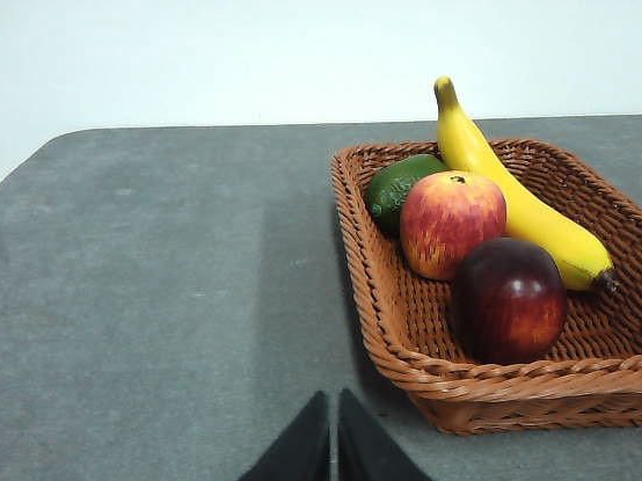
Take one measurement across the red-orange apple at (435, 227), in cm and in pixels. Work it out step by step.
Actual span ≈ 7.5 cm
Edges: (404, 256), (491, 179)
Apparent span = sqrt((491 - 404)^2 + (256 - 179)^2) = 116 px
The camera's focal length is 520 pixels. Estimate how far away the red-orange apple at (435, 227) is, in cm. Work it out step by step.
Distance = focal length * actual span / apparent span = 520 * 7.5 / 116 = 33.6 cm
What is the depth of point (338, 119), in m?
0.711
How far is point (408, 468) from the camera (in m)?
0.086
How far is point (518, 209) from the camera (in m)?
0.367
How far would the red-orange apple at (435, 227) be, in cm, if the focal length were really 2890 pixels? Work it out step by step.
Distance = focal length * actual span / apparent span = 2890 * 7.5 / 116 = 186.9 cm
